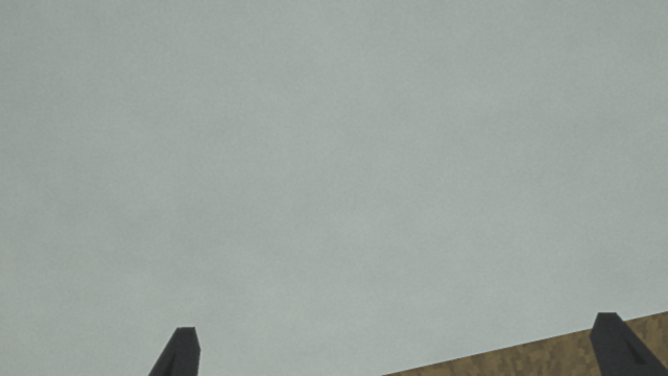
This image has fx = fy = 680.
[request] What is the distance between the camera and point x=649, y=110? Report lengths in centimetres.
[reply] roughly 23.4cm
[request] Does point x=235, y=271 sit beyond the 10cm mark from the camera? (Y/N)
[reply] Y
[request] Distance of point x=286, y=107 from the lens? Report lengths in centimetres.
[reply] roughly 22.4cm
[request] What's the straight distance from point x=235, y=271 over to point x=649, y=110? Report lengths in centimetres.
[reply] roughly 16.6cm
[request] Please estimate how far point x=605, y=68 lies from point x=15, y=302. Report lengths in centimetres.
[reply] roughly 24.3cm
[request] the depth at point x=605, y=68? Report lengths in centimetres.
[reply] roughly 22.1cm
